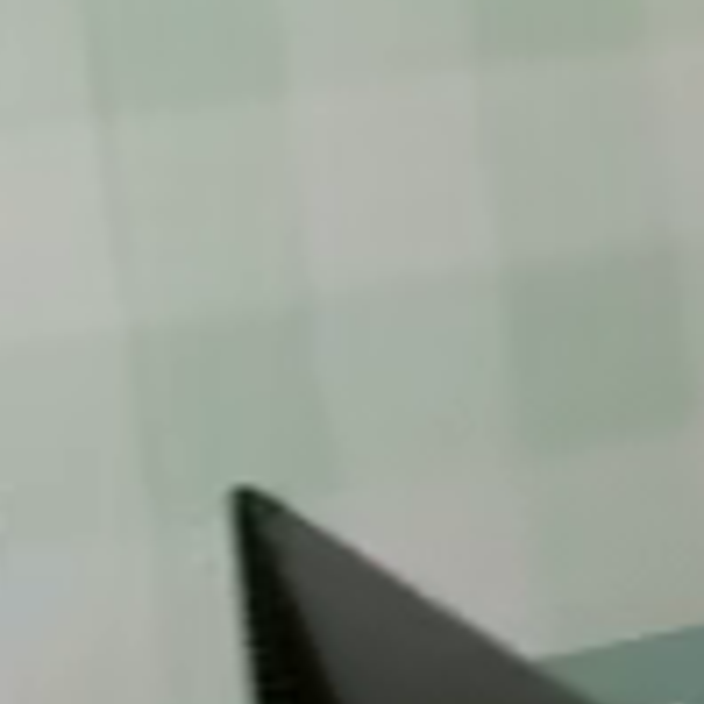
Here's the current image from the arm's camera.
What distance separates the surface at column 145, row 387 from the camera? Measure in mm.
About 332 millimetres
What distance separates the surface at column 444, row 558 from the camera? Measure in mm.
About 352 millimetres
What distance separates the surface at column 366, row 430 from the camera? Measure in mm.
About 347 millimetres
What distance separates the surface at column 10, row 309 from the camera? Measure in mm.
About 323 millimetres
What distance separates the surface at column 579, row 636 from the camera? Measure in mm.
About 363 millimetres
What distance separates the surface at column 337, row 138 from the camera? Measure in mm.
About 344 millimetres
